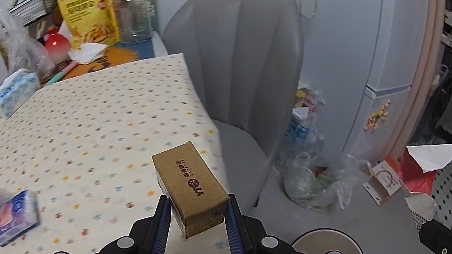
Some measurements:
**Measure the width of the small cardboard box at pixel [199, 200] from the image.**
Approximately 26 millimeters.

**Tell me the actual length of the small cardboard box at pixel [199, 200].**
That's around 51 millimeters.

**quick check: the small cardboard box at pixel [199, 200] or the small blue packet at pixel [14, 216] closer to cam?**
It's the small cardboard box.

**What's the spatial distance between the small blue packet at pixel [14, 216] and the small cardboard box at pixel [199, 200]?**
Somewhere around 230 millimeters.

